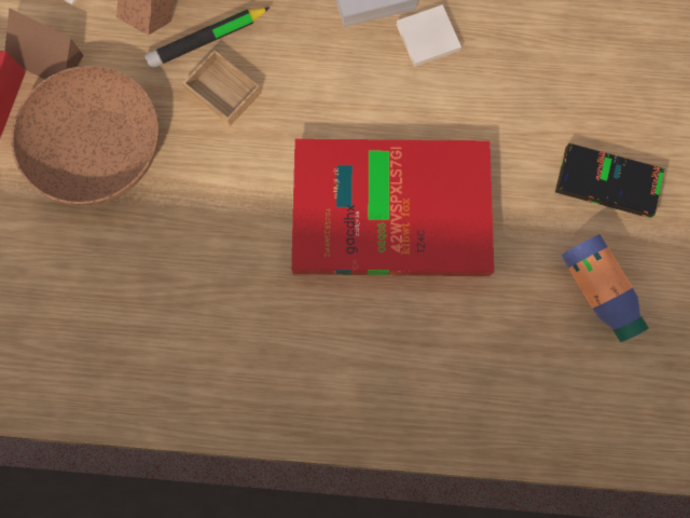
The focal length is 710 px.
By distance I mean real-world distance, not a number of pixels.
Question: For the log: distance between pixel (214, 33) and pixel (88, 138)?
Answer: 17.3 cm.

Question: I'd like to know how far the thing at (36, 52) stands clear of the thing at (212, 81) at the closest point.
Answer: 12.0 cm.

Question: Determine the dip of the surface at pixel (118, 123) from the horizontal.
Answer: 0°.

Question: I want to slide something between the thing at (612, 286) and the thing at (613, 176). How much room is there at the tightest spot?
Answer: 4.0 cm.

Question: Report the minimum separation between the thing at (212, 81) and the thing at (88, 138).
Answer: 4.0 cm.

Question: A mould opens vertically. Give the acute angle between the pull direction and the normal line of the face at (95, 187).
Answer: 27°.

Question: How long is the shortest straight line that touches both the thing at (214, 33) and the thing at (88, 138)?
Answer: 3.3 cm.

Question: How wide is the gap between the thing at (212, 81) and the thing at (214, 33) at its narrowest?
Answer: 1.6 cm.

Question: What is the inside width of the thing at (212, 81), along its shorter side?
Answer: 4.6 cm.

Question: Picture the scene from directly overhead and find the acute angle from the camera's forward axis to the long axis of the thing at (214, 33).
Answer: 64°.

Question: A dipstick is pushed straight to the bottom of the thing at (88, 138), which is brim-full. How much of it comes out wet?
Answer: 3.5 cm.

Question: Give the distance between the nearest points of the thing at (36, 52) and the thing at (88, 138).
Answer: 1.9 cm.

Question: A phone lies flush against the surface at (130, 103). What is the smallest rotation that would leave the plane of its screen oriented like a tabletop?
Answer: 36°.

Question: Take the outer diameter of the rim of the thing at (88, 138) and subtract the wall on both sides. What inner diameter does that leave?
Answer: 14.3 cm.

